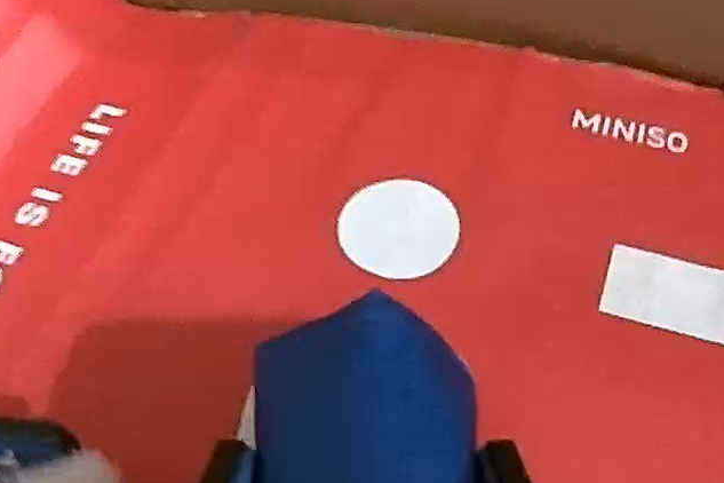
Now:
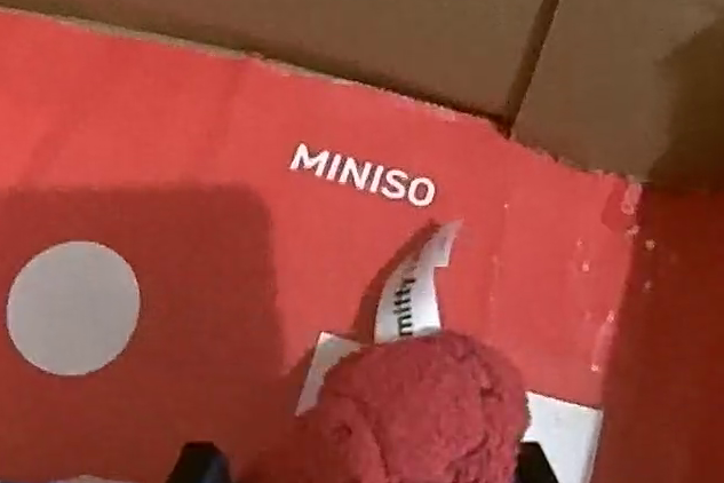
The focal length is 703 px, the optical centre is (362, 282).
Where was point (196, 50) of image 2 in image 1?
[476, 45]
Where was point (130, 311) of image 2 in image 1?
[452, 230]
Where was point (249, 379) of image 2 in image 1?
[558, 279]
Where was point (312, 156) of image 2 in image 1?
[588, 118]
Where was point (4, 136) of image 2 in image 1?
[315, 107]
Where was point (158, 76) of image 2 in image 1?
[447, 63]
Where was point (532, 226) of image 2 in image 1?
out of view
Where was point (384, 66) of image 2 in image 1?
[636, 48]
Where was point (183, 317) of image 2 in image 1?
[497, 234]
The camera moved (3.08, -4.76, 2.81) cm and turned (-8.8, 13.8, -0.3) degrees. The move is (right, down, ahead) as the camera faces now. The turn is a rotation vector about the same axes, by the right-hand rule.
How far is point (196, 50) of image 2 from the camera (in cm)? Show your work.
In image 1: (476, 45)
Lens distortion: too large to triangulate
Depth by eye: about 17.6 cm
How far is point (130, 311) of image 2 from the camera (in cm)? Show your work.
In image 1: (452, 230)
Lens distortion: too large to triangulate
Depth by eye: about 14.9 cm
